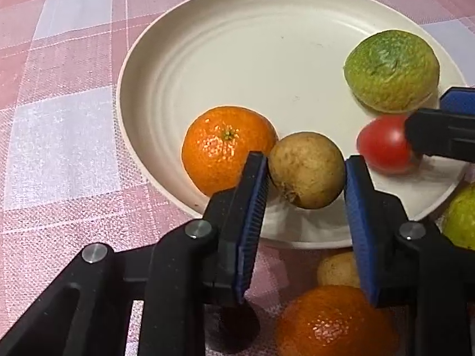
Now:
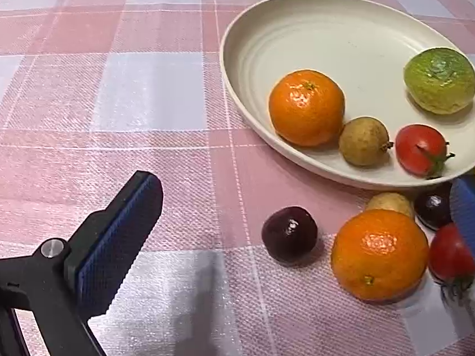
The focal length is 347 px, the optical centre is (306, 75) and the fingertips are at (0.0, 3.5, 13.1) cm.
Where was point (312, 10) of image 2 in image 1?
[234, 7]
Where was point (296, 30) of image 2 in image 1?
[217, 34]
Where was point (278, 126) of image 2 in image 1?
[194, 179]
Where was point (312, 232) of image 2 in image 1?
[250, 325]
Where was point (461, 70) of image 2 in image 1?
[409, 56]
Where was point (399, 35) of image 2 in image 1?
[342, 17]
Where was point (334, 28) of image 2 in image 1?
[261, 24]
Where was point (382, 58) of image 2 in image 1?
[322, 48]
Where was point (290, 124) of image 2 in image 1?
[207, 178]
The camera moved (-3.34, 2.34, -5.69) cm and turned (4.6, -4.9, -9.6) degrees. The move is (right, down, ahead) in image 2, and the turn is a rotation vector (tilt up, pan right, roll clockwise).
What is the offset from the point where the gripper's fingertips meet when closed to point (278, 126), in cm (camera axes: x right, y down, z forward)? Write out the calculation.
Same point in image 1: (194, 179)
Lens distortion: too large to triangulate
Depth by eye ≈ 21.6 cm
Right of the camera = (x - centre x) · depth / focal length = (278 - 306) · 21.6 / 347 = -1.7 cm
Down from the camera = (y - centre y) · depth / focal length = (126 - 75) · 21.6 / 347 = 3.2 cm
From the fingertips = (right, down, depth) - fingertips = (-1.7, 3.2, 21.6) - (0.0, 3.5, 13.1) = (-1.7, -0.3, 8.5) cm
Is that point where the fingertips would close? no
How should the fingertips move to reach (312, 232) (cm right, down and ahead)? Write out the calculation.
Same point in image 1: (250, 325)
Lens distortion: too large to triangulate
Depth by eye ≈ 16.5 cm
Right of the camera ≈ 0.3 cm
Down from the camera ≈ 8.0 cm
From the fingertips = (right, down, depth) - fingertips = (0.3, 8.0, 16.5) - (0.0, 3.5, 13.1) = (0.3, 4.5, 3.4) cm
Is that point where the fingertips would close? no
